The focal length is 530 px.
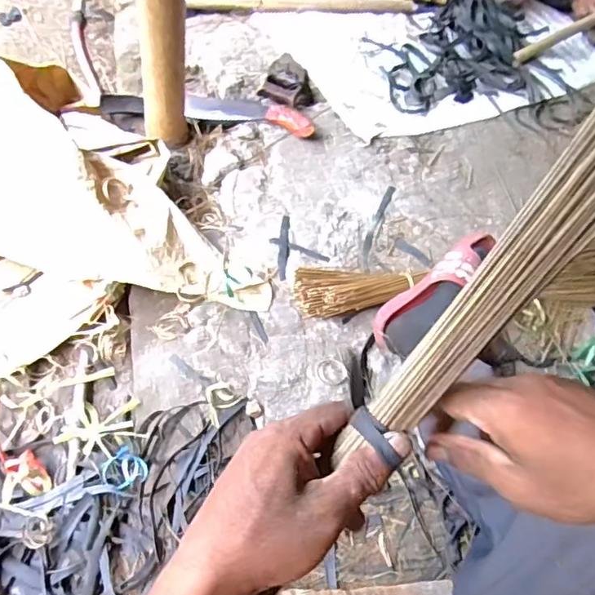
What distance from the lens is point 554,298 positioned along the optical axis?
992 millimetres

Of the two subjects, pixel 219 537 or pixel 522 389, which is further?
pixel 522 389

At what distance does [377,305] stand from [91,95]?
83.0cm

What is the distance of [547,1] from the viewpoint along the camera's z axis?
1515mm

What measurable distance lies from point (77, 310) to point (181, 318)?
193mm

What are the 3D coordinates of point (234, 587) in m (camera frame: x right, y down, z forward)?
(-0.032, 0.149, 0.263)

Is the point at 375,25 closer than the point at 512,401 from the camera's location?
No

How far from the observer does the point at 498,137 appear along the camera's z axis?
4.075 feet

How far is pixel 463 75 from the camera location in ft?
4.325

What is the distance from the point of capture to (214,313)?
908mm

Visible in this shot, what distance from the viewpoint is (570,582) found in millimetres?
486

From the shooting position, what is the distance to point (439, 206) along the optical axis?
43.19 inches

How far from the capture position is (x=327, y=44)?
4.233 ft

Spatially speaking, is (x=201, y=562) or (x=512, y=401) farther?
(x=512, y=401)

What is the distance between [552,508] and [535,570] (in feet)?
0.957

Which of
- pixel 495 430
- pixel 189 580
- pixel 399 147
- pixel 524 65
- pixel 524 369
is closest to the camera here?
pixel 189 580

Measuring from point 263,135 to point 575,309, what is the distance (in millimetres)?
701

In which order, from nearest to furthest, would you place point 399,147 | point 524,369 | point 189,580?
point 189,580 → point 524,369 → point 399,147

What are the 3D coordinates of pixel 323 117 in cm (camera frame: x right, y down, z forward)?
(5.6, -38.2, 117.1)

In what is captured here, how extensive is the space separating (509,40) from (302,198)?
29.55 inches

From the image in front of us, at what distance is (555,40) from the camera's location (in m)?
1.418

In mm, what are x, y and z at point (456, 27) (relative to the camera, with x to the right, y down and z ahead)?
(390, -658, 1365)

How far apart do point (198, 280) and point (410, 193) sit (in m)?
0.474
